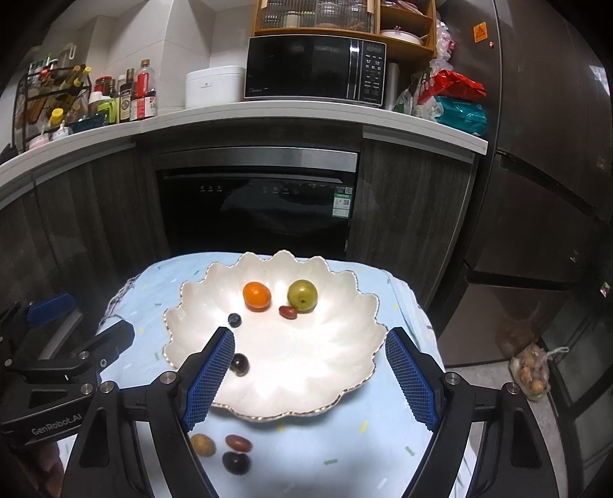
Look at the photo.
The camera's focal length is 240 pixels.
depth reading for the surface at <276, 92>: 59 cm
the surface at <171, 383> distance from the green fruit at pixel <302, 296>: 29 cm
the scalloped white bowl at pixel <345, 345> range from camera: 31 cm
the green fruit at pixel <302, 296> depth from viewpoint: 35 cm
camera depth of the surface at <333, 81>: 56 cm
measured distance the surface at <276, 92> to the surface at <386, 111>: 38 cm
